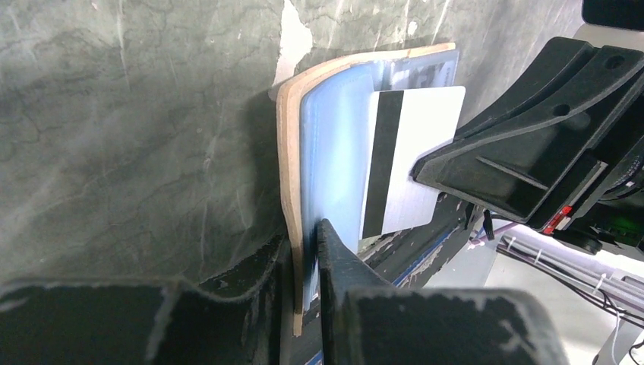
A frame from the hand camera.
Between pixel x=165, y=63 and the striped card seen at x=416, y=152, the one that comes first in depth is pixel x=165, y=63.
Along the camera's viewing axis, pixel x=578, y=119 is 17.3cm out.
The depth of pixel x=483, y=230 is 44.6cm.
The camera depth at pixel x=177, y=204 is 10.5cm.
Pixel x=237, y=26 is at a depth of 9.7cm.
The camera is separated from pixel x=80, y=42 by 7.2cm.
The camera's distance to pixel x=351, y=112 comes out to 14.4cm.
